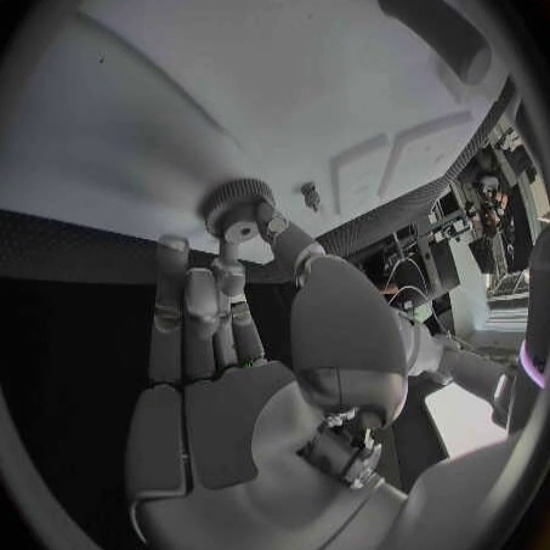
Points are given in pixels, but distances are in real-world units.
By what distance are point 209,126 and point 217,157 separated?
0.063ft

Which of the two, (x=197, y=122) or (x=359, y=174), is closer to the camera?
(x=197, y=122)

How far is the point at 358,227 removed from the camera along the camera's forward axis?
13.10 inches

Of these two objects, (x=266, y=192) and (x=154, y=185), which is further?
(x=266, y=192)

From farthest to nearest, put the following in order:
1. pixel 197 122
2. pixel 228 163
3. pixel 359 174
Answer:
pixel 359 174, pixel 228 163, pixel 197 122

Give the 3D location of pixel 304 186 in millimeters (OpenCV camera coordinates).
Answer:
(26, -63, 136)

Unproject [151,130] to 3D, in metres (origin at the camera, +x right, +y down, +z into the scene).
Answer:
(-0.057, -0.054, 0.051)

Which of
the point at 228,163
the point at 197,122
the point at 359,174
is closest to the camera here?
the point at 197,122

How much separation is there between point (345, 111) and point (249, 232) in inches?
4.03

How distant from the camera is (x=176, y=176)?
0.270 feet

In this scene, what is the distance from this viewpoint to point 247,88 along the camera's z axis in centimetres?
5.2

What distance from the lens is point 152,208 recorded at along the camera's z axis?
9.4cm

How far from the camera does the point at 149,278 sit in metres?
0.205

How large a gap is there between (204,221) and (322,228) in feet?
0.617

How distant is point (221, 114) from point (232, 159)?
0.097 feet

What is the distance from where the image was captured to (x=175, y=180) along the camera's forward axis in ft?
0.276

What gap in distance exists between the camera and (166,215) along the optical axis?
0.108 meters

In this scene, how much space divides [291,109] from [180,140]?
59 mm

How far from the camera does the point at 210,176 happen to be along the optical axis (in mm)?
95

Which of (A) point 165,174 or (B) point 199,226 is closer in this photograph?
(A) point 165,174

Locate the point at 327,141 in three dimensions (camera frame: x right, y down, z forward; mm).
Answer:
(37, -73, 95)

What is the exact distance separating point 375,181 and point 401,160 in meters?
0.035

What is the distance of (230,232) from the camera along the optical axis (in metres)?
0.125
